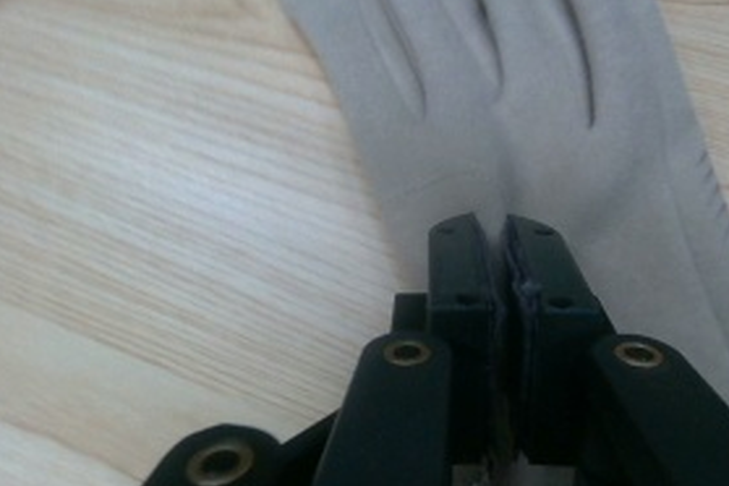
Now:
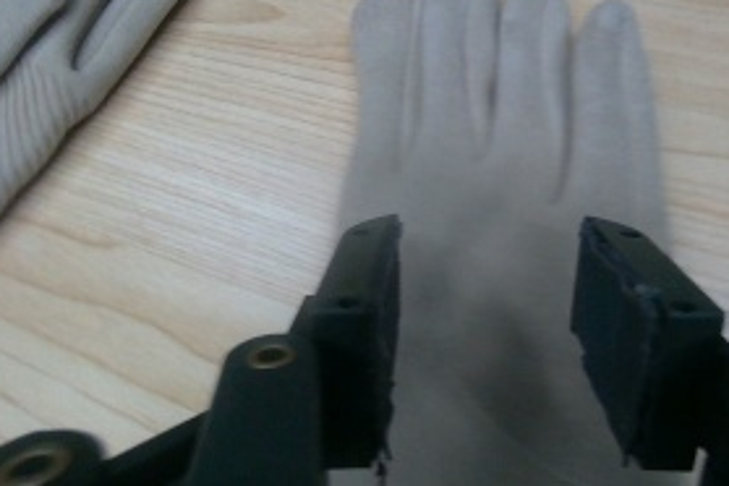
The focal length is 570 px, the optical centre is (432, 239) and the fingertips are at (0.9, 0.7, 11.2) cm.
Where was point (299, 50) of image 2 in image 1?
[156, 18]
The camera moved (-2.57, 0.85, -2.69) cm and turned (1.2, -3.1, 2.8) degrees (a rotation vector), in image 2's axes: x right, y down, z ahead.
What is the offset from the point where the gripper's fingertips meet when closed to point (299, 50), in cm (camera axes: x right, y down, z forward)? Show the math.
Match in image 1: (156, 18)
Lens distortion: small
Without the rotation = (156, 18) rotated by (-1.2, 3.1, -2.8) degrees = (185, 49)
Disparity in x = 185 − 299 = -114 px
Pixels from centre = 185 − 432 = -247 px
Depth = (focal length × move right − pixels from centre × move ahead) ÷ disparity = (570 × (-2.57) − (-247) × (-2.69)) ÷ (-114) = (-1464.9 − 664.43) ÷ (-114) = -2129.33 ÷ (-114) = 18.7 cm
Right of the camera = (x − centre x) × depth ÷ focal length = (299 − 432) × 18.7 ÷ 570 = -4.4 cm
Down from the camera = (y − centre y) × depth ÷ focal length = (50 − 239) × 18.7 ÷ 570 = -6.2 cm
From the fingertips = (right, down, depth) − fingertips = (-4.4, -6.2, 18.7) − (0.9, 0.7, 11.2) = (-5.3, -6.9, 7.5) cm
Between the fingers? no
